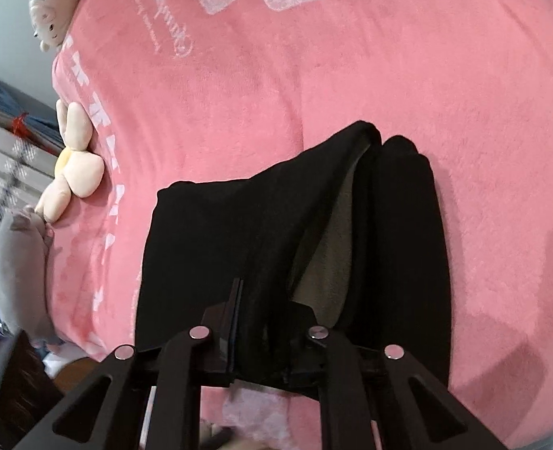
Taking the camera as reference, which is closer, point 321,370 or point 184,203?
point 321,370

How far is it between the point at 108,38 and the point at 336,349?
2.306ft

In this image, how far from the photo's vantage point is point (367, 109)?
0.728 ft

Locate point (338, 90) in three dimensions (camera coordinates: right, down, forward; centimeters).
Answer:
(7.6, -16.0, 26.1)

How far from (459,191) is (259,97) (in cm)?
31.2

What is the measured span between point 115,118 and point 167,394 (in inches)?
27.06

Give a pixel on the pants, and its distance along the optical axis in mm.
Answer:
(220, 240), 223 mm

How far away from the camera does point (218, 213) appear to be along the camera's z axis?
0.772ft

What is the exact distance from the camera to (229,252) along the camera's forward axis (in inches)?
8.49

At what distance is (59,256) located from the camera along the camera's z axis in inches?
21.62

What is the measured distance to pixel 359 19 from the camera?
23.0cm

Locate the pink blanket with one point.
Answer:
[341,78]

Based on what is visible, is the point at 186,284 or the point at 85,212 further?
the point at 85,212

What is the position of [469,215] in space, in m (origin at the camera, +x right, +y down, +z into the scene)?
(0.132, -0.006, 0.131)

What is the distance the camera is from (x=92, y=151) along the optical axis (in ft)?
2.094

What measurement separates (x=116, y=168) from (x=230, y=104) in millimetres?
452

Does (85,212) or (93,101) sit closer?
(93,101)

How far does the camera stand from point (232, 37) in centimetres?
32.3

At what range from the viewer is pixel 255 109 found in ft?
1.151

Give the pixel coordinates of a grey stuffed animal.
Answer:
(22, 264)
